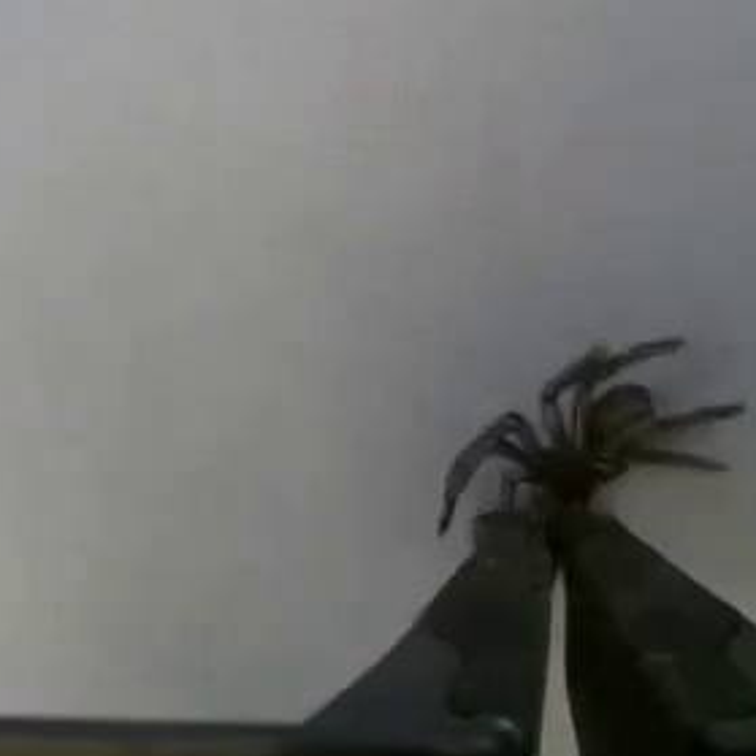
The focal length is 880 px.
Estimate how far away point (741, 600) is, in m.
0.100
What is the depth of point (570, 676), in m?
0.094
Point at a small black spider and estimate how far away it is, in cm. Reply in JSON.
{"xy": [605, 432], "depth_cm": 9.5}
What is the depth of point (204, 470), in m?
0.102
